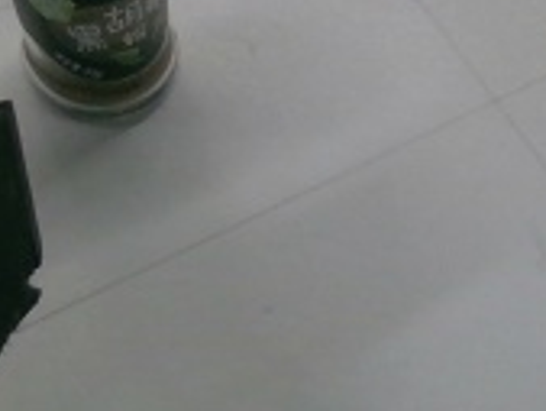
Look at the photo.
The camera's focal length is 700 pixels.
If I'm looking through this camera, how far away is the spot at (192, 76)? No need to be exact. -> ~21 cm
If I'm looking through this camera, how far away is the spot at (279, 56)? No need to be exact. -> ~22 cm
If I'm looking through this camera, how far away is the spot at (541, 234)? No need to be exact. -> ~20 cm
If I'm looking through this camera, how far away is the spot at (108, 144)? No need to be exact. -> ~20 cm
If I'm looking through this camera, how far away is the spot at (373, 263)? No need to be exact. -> ~19 cm
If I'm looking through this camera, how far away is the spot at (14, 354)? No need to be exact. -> ~17 cm
